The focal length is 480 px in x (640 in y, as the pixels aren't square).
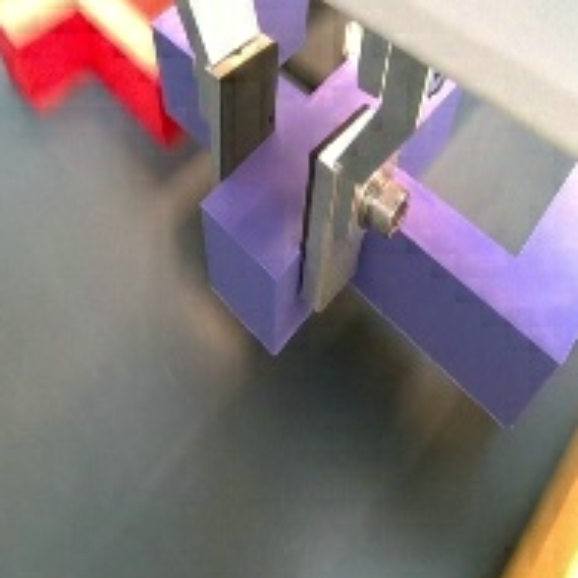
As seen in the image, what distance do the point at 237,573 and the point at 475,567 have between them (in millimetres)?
75

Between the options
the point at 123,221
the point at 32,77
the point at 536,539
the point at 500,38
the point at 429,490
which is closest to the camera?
the point at 500,38

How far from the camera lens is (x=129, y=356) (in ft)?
0.577

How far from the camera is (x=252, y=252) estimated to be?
0.469 ft

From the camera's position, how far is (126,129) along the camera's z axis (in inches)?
9.12

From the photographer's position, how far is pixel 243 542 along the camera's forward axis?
0.149m

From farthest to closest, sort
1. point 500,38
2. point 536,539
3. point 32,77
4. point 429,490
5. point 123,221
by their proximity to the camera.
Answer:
1. point 32,77
2. point 123,221
3. point 429,490
4. point 536,539
5. point 500,38

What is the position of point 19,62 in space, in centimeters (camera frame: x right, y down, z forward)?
(-12.6, -8.0, 21.9)

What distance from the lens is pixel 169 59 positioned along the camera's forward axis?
194mm

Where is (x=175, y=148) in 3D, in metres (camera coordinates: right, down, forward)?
(-0.054, -0.050, 0.228)

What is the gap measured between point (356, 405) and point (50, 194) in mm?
151

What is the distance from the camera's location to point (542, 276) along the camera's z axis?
5.55 inches

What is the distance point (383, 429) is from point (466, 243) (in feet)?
0.184

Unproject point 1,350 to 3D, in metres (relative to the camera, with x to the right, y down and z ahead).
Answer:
(-0.110, 0.017, 0.173)

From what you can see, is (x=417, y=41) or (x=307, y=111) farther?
(x=307, y=111)

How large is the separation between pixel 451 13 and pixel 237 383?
12.5 cm

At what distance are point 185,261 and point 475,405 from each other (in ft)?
0.392

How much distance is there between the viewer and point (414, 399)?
0.578 ft

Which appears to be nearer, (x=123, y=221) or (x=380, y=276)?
(x=380, y=276)

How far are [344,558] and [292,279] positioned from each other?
0.222 feet

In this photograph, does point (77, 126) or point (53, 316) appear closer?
point (53, 316)

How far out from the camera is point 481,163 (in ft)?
0.770

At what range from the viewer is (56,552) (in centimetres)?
14.2
